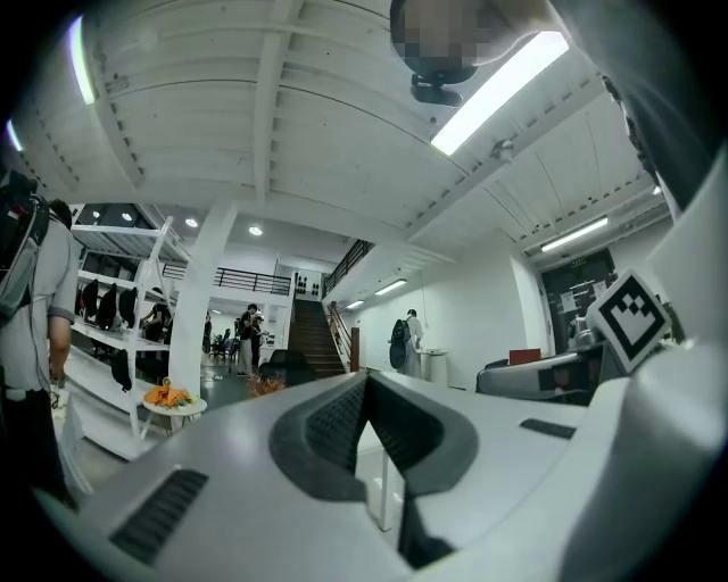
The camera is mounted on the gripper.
In terms of distance from the camera, does pixel 490,324 exceed pixel 267,183?
Answer:
yes
For this photo, is pixel 371,197 or pixel 522,262 closer to the camera?
Answer:
pixel 371,197
Report the point-to-point distance between pixel 522,262 and pixel 238,199.
Answer:
4.4 meters
If I'm looking through this camera, how far away is pixel 238,199?
Answer:
1.6 meters
I want to know how far pixel 504,276 is from the camera.
Answer:
2.3 meters
Tell me the distance from the camera to pixel 498,317.
Answer:
2.3 meters
How far is pixel 504,276 from pixel 267,183?
Answer:
3.5 meters
Give an estimate of the distance between pixel 371,197 and pixel 490,324.
Answer:
2.6 meters
